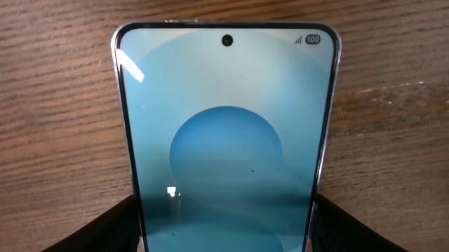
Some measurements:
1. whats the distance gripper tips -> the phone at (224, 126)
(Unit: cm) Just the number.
3.8
